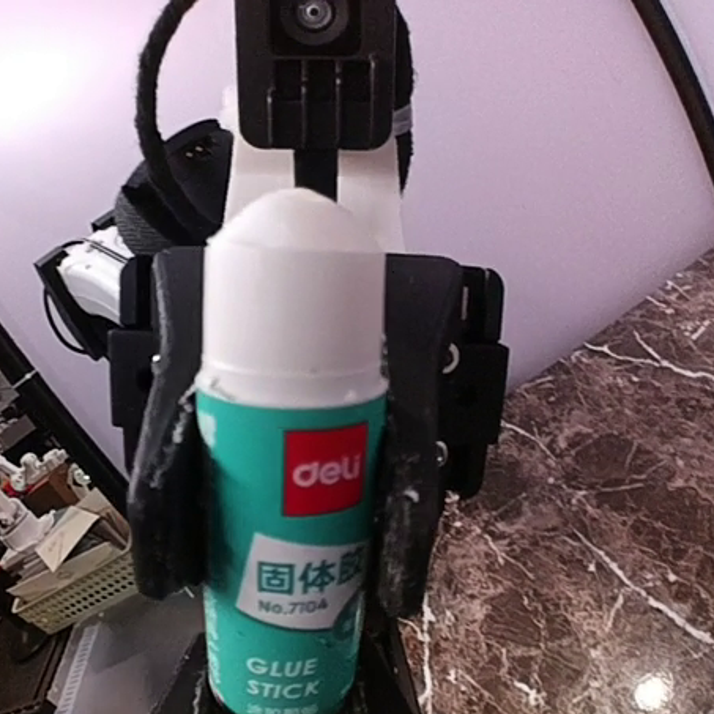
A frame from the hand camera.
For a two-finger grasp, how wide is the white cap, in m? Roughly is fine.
0.02 metres
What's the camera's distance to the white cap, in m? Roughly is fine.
0.06 metres
